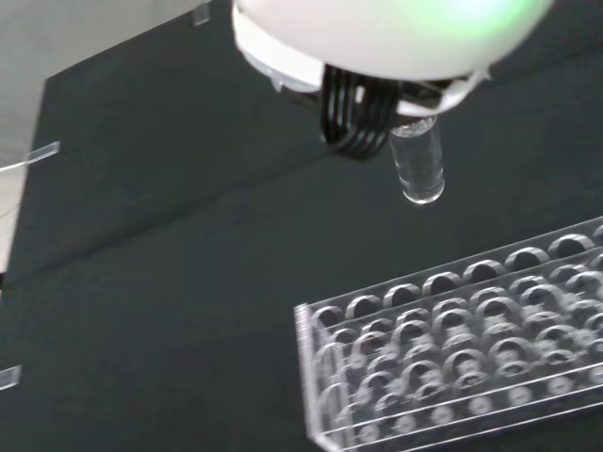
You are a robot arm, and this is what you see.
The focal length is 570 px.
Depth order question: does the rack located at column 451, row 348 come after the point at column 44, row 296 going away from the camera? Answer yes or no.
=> No
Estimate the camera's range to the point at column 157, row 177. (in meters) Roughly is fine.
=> 0.59
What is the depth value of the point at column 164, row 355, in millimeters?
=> 465
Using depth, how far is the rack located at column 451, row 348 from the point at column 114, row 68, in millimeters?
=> 564
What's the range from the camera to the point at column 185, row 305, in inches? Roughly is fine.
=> 19
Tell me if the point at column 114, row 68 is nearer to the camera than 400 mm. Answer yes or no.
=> No
